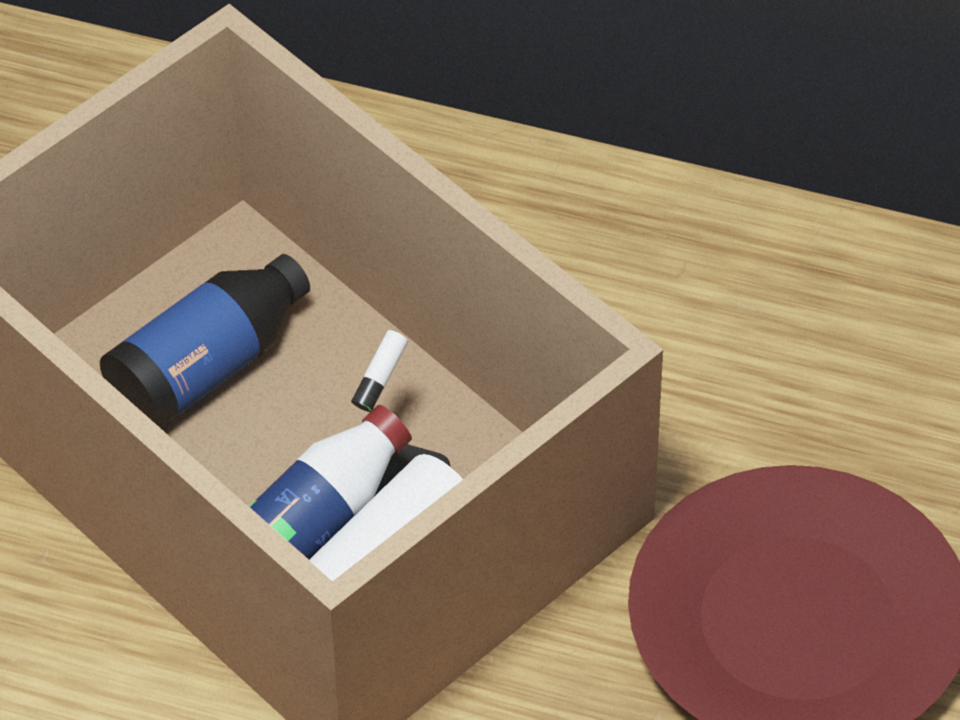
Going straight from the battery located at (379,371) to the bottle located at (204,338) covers 12 centimetres.
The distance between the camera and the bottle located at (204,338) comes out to 226 centimetres.
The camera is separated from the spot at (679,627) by 218 centimetres.
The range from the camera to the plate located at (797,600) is 220 centimetres.
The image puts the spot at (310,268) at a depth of 236 centimetres.
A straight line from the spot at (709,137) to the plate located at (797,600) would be 51 centimetres long.
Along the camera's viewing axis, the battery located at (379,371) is 221 centimetres out.
